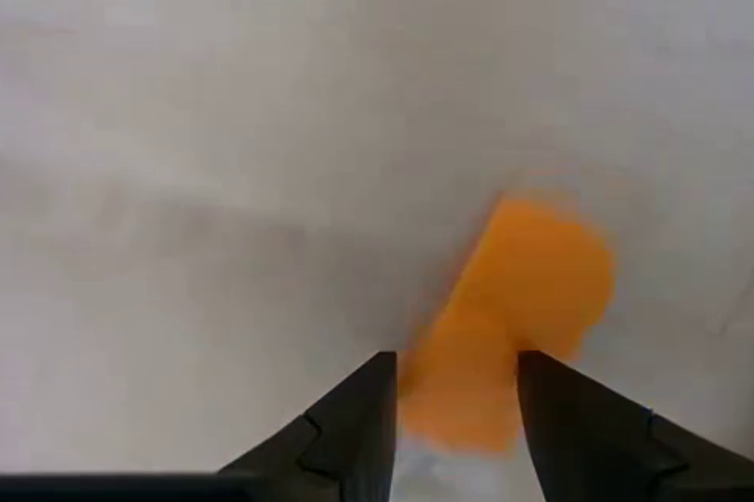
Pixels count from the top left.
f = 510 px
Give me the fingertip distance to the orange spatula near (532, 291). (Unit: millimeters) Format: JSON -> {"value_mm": 23}
